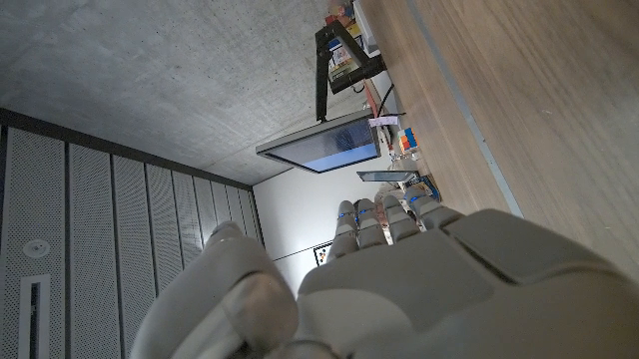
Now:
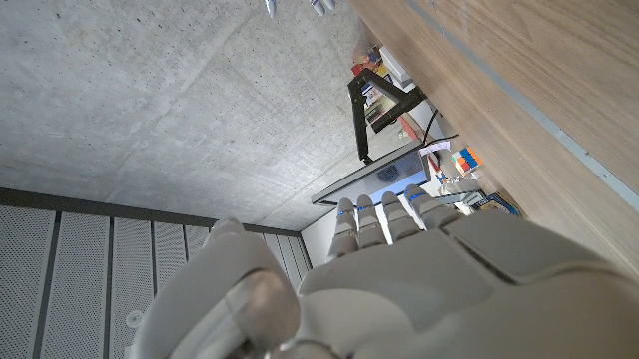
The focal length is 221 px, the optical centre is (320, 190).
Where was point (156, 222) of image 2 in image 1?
[72, 144]
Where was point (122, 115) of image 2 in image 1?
out of view
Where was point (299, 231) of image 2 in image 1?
[250, 186]
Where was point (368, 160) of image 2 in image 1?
[323, 120]
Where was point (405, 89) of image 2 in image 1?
[370, 54]
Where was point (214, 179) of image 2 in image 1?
[152, 107]
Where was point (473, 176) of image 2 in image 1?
[413, 157]
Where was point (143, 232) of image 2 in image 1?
[53, 153]
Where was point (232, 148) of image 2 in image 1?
[177, 75]
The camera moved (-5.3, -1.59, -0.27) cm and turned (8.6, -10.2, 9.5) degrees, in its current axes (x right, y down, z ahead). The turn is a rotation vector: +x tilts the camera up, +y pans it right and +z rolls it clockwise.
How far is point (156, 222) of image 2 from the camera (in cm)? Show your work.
Match in image 1: (72, 144)
Lens distortion: small
With the camera's turn undone = (72, 144) rotated by (-8.6, 10.2, -9.5) degrees = (147, 214)
Disparity in x = 147 - 156 = -9 px, too small to triangulate
Depth ≈ 140.6 cm
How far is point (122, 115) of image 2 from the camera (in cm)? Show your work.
Match in image 1: out of view, so can't triangulate
Depth ≈ 91.6 cm
